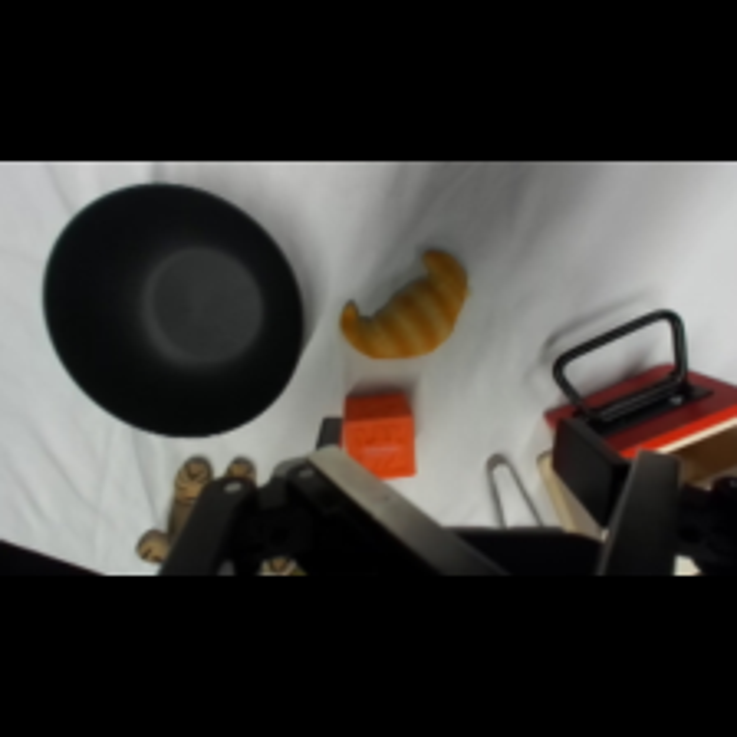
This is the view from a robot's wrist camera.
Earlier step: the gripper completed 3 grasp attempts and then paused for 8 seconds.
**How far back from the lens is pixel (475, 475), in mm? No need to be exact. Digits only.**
391

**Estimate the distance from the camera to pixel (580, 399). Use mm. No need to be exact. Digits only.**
350

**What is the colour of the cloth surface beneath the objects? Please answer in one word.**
White

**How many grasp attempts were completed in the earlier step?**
The gripper completed 3 grasp attempts.

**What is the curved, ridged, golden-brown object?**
It is a croissant, possibly a toy one.

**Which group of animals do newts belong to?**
Amphibians

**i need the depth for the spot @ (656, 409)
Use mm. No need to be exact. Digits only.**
328

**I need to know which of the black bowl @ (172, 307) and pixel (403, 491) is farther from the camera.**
pixel (403, 491)

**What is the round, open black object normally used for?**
It is normally used for holding food or other items.

